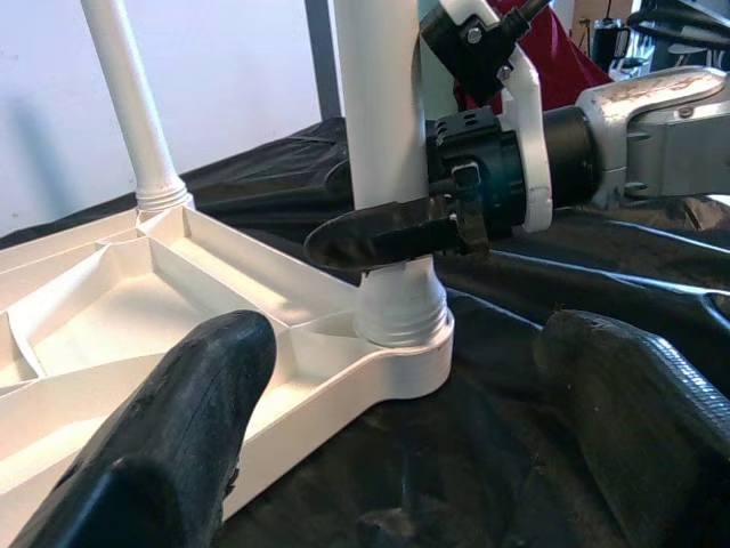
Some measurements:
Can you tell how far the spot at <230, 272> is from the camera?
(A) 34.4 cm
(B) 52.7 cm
A

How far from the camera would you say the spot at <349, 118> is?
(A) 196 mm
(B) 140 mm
A

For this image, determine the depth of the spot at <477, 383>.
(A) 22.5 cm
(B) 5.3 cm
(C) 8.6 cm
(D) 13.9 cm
A

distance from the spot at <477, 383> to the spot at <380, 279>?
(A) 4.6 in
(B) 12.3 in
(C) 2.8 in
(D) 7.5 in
C

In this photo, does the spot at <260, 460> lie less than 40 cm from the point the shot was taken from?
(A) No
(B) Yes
B

